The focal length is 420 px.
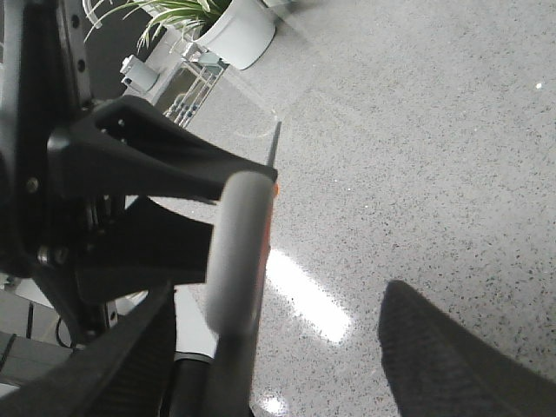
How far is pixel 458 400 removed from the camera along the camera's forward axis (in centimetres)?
7.1

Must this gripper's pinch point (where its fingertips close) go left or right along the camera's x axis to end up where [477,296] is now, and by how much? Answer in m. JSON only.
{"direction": "right", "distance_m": 0.160}

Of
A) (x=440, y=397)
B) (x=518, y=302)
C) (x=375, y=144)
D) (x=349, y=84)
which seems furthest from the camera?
(x=349, y=84)

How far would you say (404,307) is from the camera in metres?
0.096

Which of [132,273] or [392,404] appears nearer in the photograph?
[132,273]

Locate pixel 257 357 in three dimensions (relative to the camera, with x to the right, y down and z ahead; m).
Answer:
(-0.028, 0.186, 0.502)

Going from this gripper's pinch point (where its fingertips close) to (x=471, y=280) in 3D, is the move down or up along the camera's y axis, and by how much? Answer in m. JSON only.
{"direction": "down", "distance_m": 0.036}

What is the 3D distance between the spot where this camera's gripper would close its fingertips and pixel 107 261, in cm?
8.6

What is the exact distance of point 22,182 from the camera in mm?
156

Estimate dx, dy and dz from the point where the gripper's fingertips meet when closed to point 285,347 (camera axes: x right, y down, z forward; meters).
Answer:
(0.004, 0.134, 0.361)

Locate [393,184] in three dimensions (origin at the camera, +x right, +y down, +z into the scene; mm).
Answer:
(128, -17, 486)

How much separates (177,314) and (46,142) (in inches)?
22.90

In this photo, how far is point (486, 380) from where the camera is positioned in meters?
0.069

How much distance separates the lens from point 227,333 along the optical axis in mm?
99

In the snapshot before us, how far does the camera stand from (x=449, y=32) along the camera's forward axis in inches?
21.89

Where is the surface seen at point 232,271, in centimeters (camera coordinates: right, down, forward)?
(-1.1, 1.6, 9.2)

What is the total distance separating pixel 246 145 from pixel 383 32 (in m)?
0.324

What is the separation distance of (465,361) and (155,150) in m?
0.136

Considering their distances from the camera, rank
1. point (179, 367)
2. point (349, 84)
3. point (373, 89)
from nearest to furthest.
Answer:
1. point (179, 367)
2. point (373, 89)
3. point (349, 84)

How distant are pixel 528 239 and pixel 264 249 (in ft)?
1.057

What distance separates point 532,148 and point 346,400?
0.283 metres

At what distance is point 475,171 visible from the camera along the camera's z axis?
0.415 metres

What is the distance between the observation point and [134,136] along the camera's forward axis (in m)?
0.177

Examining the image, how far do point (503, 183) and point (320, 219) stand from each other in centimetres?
22.5

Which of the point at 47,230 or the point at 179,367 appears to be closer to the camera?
the point at 47,230

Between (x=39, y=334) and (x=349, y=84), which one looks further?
(x=349, y=84)

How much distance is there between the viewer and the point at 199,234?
0.182 metres
